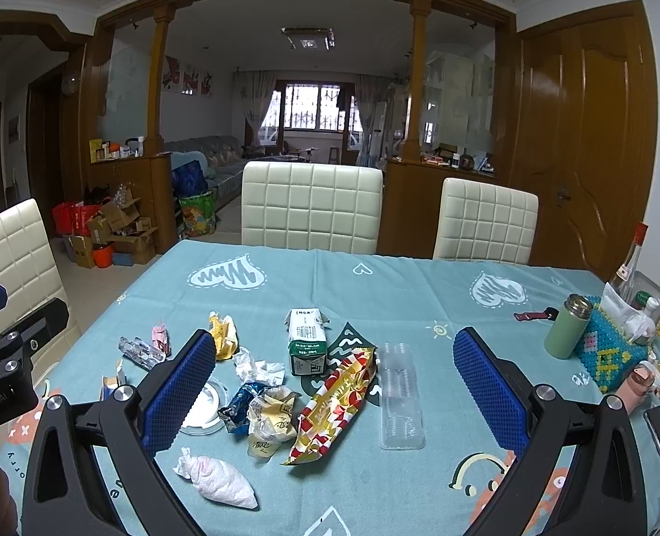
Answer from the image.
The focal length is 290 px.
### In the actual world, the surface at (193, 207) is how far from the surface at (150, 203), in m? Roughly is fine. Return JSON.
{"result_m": 0.49}

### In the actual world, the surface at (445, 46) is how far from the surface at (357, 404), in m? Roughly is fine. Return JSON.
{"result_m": 3.12}

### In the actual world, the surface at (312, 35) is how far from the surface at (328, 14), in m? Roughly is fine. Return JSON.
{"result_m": 0.54}

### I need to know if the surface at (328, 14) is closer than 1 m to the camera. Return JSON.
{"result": false}

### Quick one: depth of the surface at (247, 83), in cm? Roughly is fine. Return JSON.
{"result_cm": 460}

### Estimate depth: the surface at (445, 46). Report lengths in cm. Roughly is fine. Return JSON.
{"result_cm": 205}

